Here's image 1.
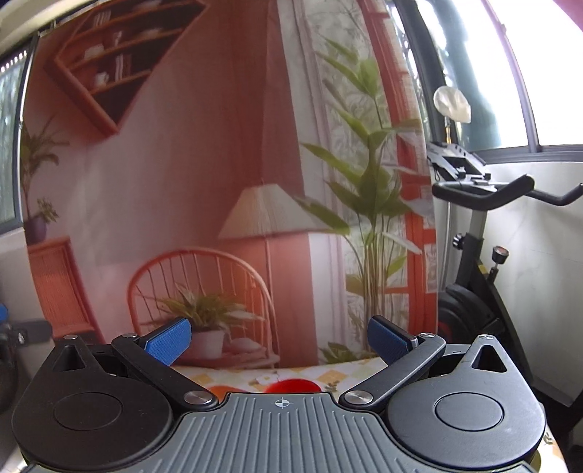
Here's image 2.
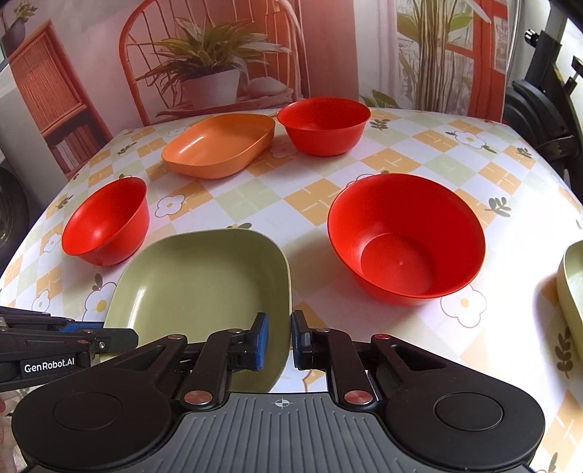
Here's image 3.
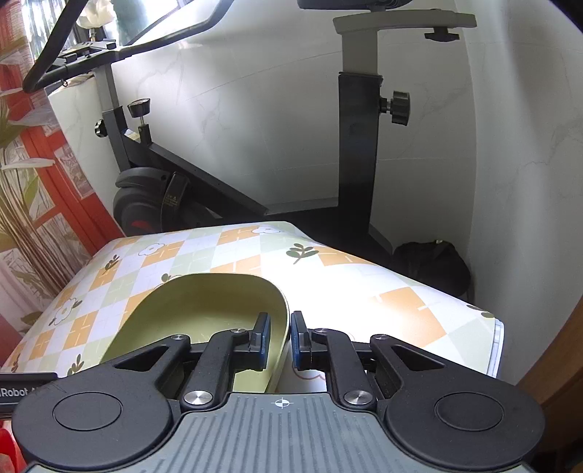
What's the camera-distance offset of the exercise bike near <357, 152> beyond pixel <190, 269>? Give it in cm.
10.4 cm
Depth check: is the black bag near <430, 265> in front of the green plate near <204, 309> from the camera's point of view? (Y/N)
N
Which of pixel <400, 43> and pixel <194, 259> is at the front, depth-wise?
pixel <194, 259>
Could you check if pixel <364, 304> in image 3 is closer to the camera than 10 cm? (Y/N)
N
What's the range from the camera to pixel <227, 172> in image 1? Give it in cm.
63.4 cm
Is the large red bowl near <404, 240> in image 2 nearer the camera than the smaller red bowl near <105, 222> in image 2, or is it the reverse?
the large red bowl
